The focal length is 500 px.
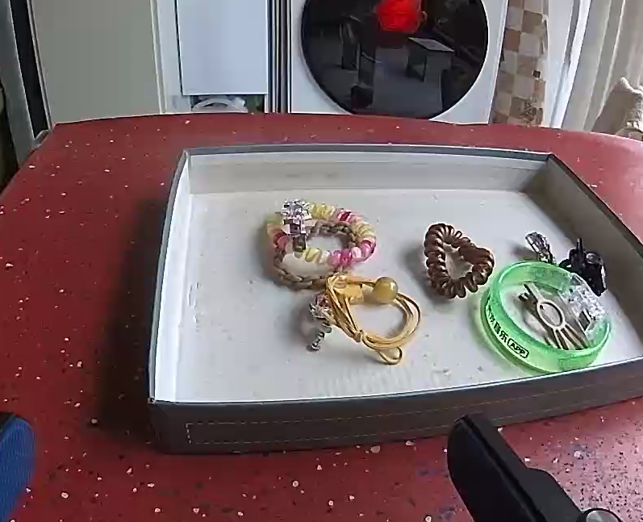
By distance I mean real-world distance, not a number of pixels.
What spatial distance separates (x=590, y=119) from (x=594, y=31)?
0.240 m

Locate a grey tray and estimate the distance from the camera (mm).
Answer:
(397, 423), 190 mm

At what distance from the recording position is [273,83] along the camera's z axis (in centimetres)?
104.2

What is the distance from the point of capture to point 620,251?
0.296m

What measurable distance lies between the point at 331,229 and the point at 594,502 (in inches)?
8.44

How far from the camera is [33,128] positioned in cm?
93.5

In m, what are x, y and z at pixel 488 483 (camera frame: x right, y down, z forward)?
(0.036, 0.045, 0.091)

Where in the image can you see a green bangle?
[546,319]

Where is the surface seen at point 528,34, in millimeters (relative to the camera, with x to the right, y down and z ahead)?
(620, -643, 1246)

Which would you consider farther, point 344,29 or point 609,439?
point 344,29

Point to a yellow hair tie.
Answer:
[369,315]

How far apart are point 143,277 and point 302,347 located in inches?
4.20

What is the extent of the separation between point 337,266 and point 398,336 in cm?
5.8

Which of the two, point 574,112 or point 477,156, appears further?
point 574,112

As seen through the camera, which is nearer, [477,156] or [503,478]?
[503,478]

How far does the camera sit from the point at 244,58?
120.5 centimetres

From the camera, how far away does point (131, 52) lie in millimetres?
865

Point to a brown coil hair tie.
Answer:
[457,262]

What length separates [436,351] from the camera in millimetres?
240

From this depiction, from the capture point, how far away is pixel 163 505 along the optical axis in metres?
0.168

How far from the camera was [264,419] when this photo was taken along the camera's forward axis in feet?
0.572
